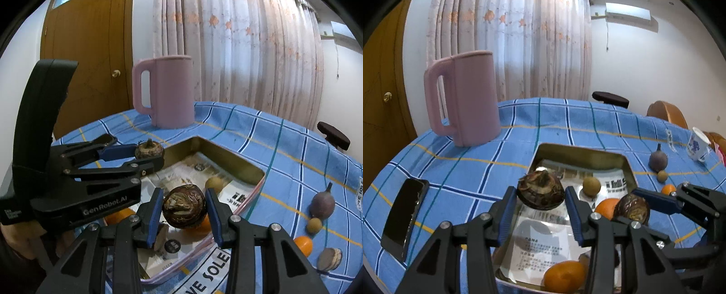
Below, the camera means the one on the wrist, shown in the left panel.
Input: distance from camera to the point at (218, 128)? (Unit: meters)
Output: About 0.385 m.
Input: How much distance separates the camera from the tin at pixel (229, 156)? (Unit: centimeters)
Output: About 21.4 cm.
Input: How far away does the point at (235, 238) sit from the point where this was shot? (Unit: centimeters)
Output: About 6.2 cm.
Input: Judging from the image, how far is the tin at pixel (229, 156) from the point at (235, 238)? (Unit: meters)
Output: About 0.165 m.
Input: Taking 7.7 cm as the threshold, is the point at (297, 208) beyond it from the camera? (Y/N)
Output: Y.
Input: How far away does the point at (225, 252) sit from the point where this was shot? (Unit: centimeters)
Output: About 12.3 cm.
